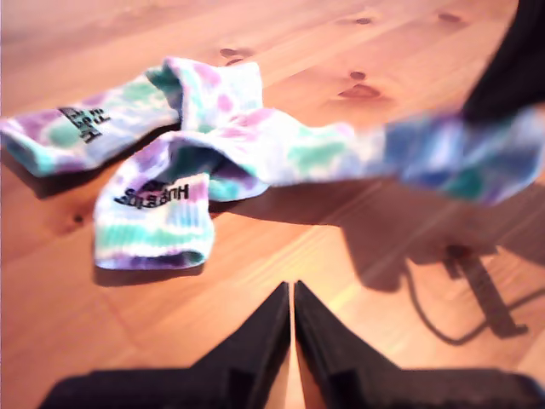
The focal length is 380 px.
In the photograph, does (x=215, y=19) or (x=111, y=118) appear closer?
(x=111, y=118)

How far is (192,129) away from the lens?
0.285 meters

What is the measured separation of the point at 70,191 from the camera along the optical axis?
10.67 inches

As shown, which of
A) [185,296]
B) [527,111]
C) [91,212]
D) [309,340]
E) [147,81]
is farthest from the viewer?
[147,81]

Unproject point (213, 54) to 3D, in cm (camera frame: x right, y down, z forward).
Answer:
(-6.8, -15.6, 38.3)

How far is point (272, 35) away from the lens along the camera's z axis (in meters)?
0.412

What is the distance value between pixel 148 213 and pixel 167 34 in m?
0.244

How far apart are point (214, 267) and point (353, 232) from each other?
0.098m

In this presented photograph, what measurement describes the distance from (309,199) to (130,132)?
0.139m

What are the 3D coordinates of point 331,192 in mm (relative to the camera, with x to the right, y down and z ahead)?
(37, -14, 288)

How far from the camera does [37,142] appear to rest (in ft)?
0.858

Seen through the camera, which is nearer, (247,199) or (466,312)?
(466,312)

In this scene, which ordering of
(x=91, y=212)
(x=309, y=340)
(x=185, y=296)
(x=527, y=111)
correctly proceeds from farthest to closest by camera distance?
1. (x=91, y=212)
2. (x=185, y=296)
3. (x=527, y=111)
4. (x=309, y=340)

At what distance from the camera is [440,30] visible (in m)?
0.445

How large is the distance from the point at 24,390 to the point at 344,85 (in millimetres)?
333

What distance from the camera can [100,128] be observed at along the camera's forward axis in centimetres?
27.5

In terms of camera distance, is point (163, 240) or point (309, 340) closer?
point (309, 340)

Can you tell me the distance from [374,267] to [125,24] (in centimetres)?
35.7

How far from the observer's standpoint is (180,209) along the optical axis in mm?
242

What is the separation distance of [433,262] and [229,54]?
0.277 meters

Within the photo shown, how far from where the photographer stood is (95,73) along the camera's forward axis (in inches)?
13.83

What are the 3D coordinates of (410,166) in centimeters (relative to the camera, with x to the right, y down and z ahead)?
(7.5, -2.7, 22.7)

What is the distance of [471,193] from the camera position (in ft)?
0.748
